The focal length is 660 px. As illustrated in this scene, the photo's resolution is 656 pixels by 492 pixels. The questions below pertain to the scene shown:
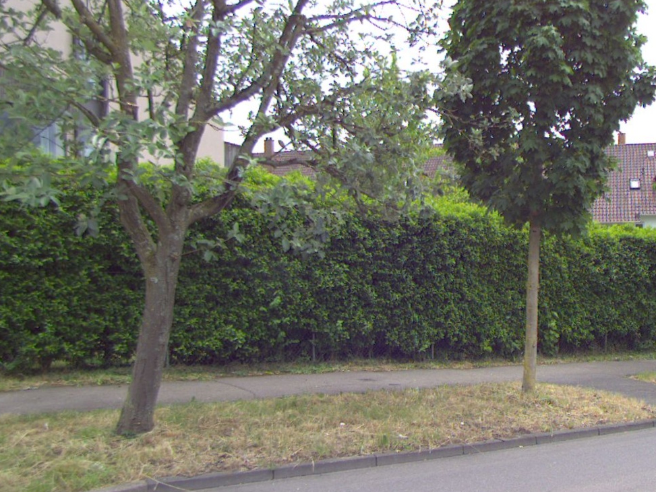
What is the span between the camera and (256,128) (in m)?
5.38

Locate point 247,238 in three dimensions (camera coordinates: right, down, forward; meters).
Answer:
(-1.25, -0.11, 10.76)

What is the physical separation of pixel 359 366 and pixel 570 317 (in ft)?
18.5

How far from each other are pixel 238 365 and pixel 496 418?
15.4 ft

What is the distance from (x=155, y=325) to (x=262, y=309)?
15.4ft

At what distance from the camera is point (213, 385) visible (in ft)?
29.4

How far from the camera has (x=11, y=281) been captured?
9382 mm

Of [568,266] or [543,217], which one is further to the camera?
[568,266]

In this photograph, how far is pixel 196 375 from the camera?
9791 millimetres

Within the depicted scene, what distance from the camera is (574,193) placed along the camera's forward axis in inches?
317

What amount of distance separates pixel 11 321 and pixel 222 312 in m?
2.85

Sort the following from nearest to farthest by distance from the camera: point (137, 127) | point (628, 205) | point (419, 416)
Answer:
point (137, 127) → point (419, 416) → point (628, 205)

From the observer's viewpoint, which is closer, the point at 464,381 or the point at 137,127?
the point at 137,127

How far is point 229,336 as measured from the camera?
10.5 meters

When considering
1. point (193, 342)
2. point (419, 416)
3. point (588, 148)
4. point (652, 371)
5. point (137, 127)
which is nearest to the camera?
point (137, 127)

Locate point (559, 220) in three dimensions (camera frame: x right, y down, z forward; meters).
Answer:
(2.89, -0.32, 8.05)

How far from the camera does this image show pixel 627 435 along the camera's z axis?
7036 millimetres

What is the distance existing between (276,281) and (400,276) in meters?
2.47

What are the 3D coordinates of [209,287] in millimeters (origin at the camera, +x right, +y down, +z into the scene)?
(-1806, 626, 10522)

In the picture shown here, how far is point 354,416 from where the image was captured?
22.9 feet

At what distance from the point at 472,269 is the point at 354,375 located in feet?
13.4

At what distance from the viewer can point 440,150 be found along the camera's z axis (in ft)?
30.2
